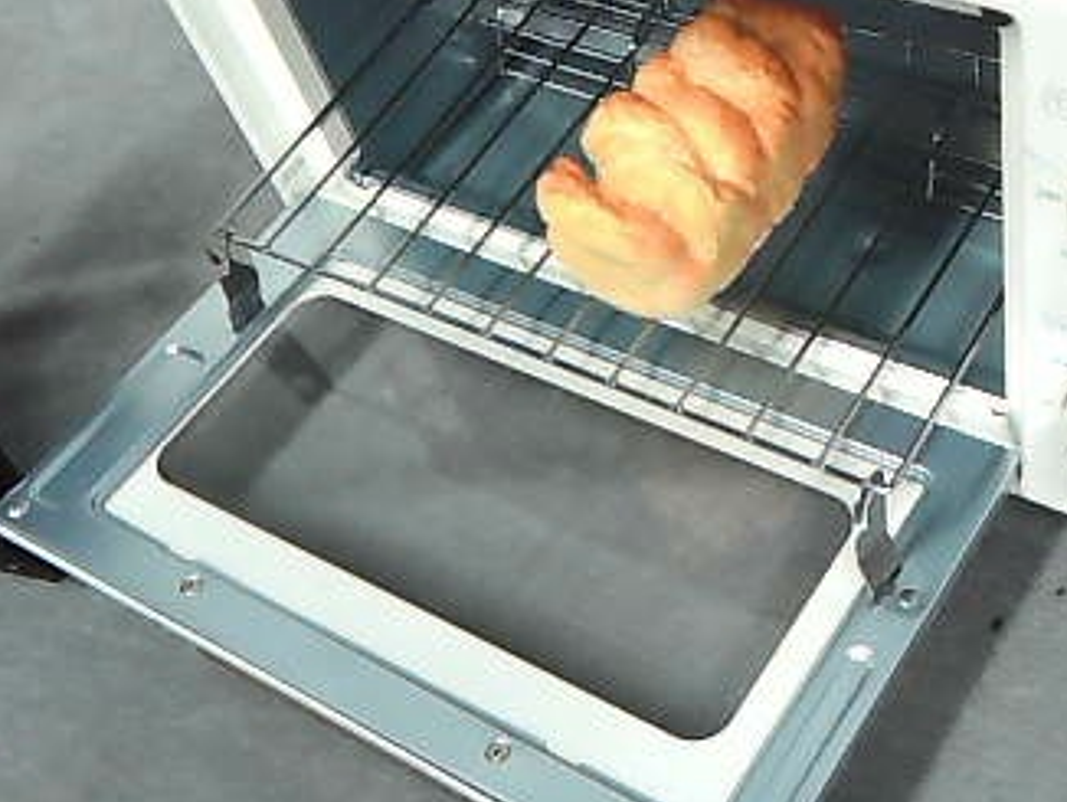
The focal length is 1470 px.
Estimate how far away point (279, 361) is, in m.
0.56
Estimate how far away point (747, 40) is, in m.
0.42
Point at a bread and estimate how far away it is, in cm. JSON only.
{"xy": [708, 152], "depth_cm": 40.6}
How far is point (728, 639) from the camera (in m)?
0.46
